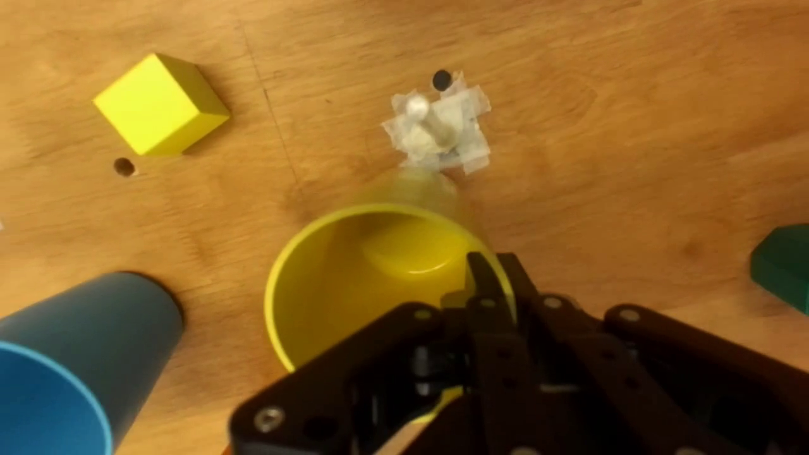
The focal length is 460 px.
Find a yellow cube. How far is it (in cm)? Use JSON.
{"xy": [161, 106], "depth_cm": 18.8}
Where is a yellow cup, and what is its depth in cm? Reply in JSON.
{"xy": [375, 258], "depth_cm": 21.2}
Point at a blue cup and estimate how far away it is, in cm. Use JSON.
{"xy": [88, 343], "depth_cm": 18.5}
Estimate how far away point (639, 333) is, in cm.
11.4
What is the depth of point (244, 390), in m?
0.273
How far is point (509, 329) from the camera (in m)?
0.113
